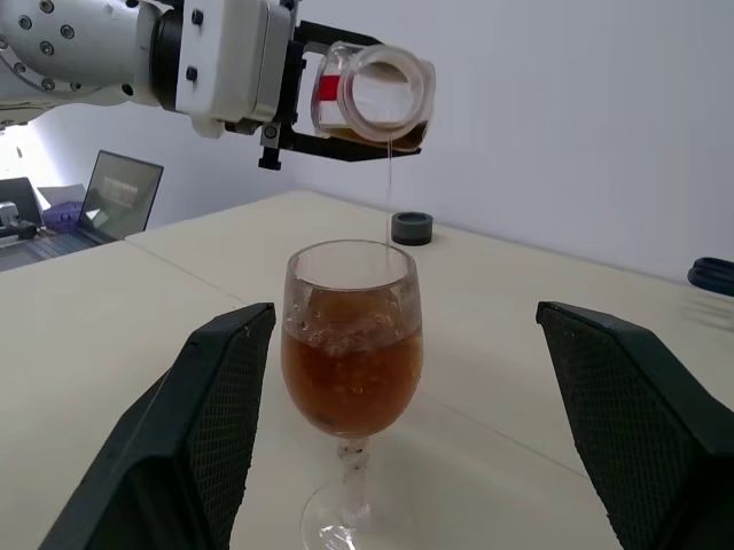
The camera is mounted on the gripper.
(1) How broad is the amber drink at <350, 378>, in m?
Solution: roughly 0.070 meters
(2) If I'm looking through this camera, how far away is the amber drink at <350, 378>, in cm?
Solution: The amber drink at <350, 378> sits about 20.5 centimeters away.
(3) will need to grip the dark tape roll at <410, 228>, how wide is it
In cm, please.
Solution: About 6.6 centimeters, judging by the image.
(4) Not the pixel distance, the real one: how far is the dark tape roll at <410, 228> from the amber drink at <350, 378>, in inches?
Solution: Estimated: 19.7 inches.
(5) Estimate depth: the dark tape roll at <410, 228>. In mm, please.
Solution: Somewhere near 683 millimeters.
